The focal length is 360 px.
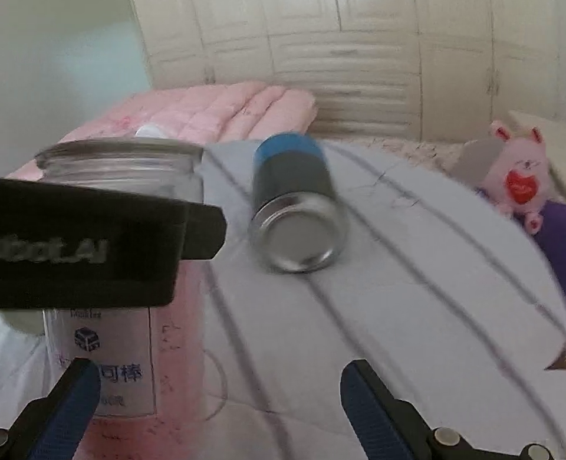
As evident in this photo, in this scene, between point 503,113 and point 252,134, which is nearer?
point 252,134

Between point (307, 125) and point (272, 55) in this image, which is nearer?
point (307, 125)

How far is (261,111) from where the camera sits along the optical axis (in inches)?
51.24

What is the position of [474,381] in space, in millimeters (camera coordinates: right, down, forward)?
(106, 75, 163)

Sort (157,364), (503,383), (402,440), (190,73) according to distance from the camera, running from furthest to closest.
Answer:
(190,73), (503,383), (157,364), (402,440)

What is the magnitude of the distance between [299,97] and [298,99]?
0.021m

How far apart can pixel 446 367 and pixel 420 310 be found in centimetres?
4.3

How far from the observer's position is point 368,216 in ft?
0.973

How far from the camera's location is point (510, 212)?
1.646 feet

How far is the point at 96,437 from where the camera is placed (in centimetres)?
11.0

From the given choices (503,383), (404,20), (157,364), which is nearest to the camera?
(157,364)

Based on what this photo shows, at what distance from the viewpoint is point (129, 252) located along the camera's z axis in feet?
0.199

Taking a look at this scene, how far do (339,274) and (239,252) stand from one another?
0.258 ft

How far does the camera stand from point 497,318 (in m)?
0.195

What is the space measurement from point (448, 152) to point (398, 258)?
1.266 m

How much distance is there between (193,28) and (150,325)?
7.103ft

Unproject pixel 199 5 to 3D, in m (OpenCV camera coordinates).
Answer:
(-0.408, -1.300, 1.756)

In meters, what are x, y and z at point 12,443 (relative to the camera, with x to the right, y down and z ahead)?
(-0.058, 0.047, 0.053)

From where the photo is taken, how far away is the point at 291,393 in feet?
0.562

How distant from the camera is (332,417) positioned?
158 mm

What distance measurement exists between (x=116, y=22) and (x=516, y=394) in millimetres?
3853

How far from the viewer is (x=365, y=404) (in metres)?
0.091

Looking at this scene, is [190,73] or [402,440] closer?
[402,440]
